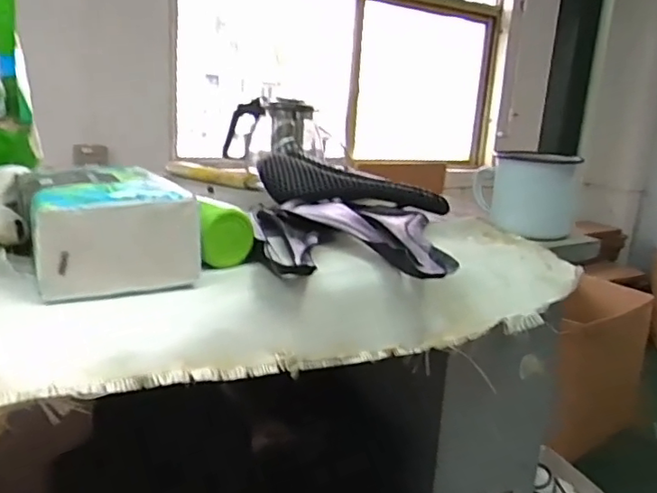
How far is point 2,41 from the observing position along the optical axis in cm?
67.7

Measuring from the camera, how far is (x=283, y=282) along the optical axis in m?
0.456

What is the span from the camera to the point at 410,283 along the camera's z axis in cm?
50.6

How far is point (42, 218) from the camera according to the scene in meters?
0.366

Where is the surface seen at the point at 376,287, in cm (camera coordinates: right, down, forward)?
(4.0, 3.4, 48.3)

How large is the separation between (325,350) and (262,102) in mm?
621

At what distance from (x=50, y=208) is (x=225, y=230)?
5.19 inches

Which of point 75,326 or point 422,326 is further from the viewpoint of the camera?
point 422,326

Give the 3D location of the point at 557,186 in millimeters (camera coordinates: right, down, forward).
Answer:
(262, -69, 653)

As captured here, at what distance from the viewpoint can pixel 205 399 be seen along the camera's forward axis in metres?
0.697

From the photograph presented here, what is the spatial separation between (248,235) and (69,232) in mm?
142

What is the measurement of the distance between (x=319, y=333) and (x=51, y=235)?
19.6 cm

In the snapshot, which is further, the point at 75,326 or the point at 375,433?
the point at 375,433

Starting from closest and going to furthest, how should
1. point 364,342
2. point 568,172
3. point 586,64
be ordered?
point 364,342 → point 568,172 → point 586,64

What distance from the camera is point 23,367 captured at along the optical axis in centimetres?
34.5

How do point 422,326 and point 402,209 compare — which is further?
point 402,209

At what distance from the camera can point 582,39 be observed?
2.786 feet

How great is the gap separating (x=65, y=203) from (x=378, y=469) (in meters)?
0.496

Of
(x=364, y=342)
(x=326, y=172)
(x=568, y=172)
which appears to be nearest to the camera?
(x=364, y=342)

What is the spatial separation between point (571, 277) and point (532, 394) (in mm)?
248

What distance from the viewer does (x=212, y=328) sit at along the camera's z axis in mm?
401

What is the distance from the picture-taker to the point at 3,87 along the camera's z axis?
27.16 inches

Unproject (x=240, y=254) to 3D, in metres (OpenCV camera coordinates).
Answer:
(-0.072, 0.006, 0.480)
